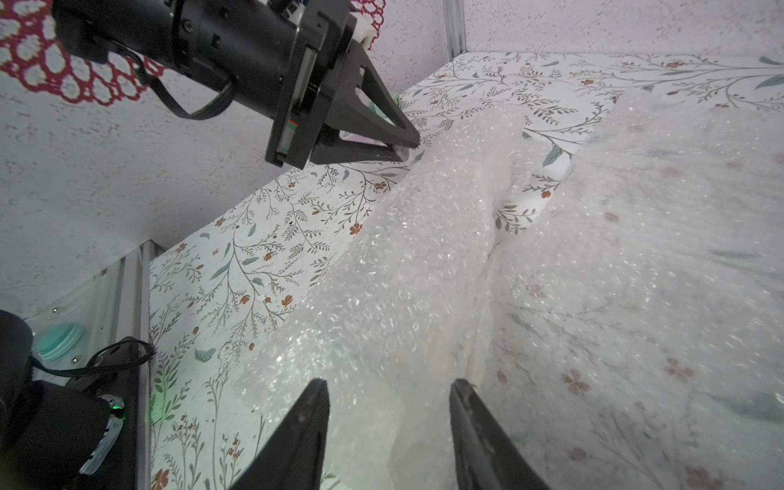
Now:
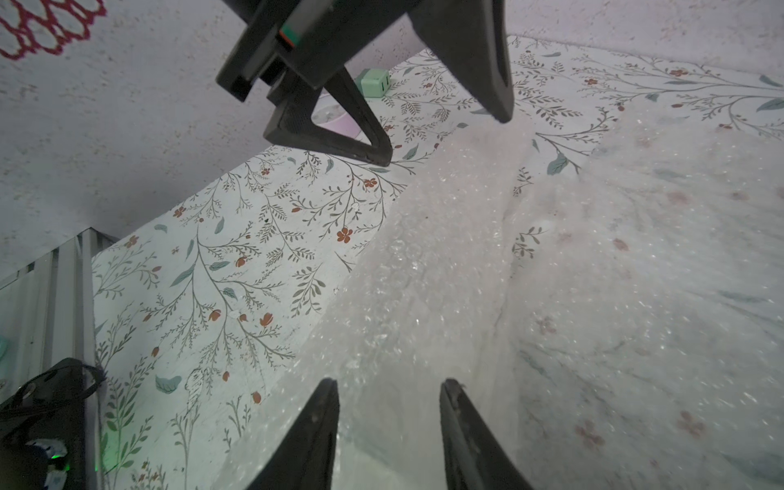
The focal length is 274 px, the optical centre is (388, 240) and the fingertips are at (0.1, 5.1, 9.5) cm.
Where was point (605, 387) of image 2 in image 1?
[591, 340]
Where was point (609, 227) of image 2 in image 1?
[600, 202]
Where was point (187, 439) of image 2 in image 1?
[217, 397]
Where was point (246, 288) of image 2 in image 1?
[272, 277]
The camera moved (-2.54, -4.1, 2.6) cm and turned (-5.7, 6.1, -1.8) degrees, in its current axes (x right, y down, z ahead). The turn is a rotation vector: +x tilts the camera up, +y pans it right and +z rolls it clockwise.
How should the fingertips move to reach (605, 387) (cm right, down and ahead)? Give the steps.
In image 1: (591, 340)
Lens distortion: small
Corrected for the turn = (591, 340) rotated by (5.7, -6.1, 1.8) degrees = (541, 310)
Parallax in y = 310 - 387 = -77 px
Pixels from centre = 310 - 240 = 70 px
Depth = (focal length · move down - pixels from centre · move ahead) / parallax = (274 · (-4.1) - 70 · 2.6) / (-77) = (-1123.4 - 182) / (-77) = -1305.4 / (-77) = 17.0 cm
Right of the camera ≈ 13.5 cm
Down from the camera ≈ 8.6 cm
From the fingertips = (right, down, depth) - fingertips = (13.5, 8.6, 17.0) - (0.1, 5.1, 9.5) = (13.4, 3.5, 7.5) cm
Would closing now pinch that exact spot? no
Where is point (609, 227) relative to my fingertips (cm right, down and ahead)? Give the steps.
In image 1: (600, 202)
Lens distortion: small
Corrected for the turn = (600, 202) rotated by (5.7, -6.1, 1.8) degrees = (561, 183)
Parallax in x = 561 - 609 = -48 px
Pixels from centre = 561 - 388 = 173 px
Depth = (focal length · move right - pixels from centre · move ahead) / parallax = (274 · (-2.54) - 173 · 2.6) / (-48) = (-695.96 - 449.8) / (-48) = -1145.76 / (-48) = 23.9 cm
Right of the camera = (x - centre x) · depth / focal length = (609 - 388) · 23.9 / 274 = 19.3 cm
Down from the camera = (y - centre y) · depth / focal length = (227 - 240) · 23.9 / 274 = -1.1 cm
From the fingertips = (right, down, depth) - fingertips = (19.3, -1.1, 23.9) - (0.1, 5.1, 9.5) = (19.2, -6.2, 14.4) cm
Would closing now pinch that exact spot? no
